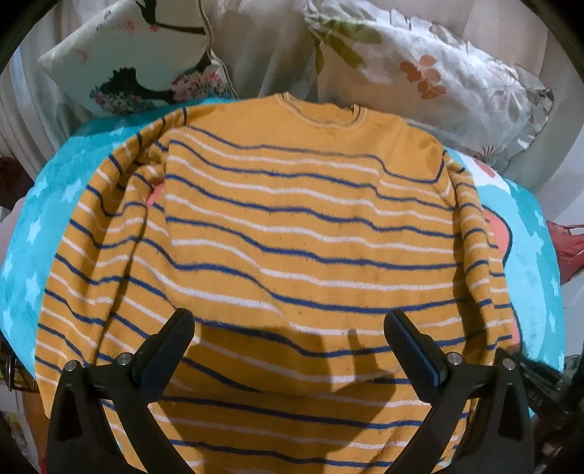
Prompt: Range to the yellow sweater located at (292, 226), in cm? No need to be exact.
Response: 20

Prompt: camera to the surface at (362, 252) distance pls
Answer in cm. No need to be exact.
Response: 19

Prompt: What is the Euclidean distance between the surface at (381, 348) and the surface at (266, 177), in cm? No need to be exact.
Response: 19

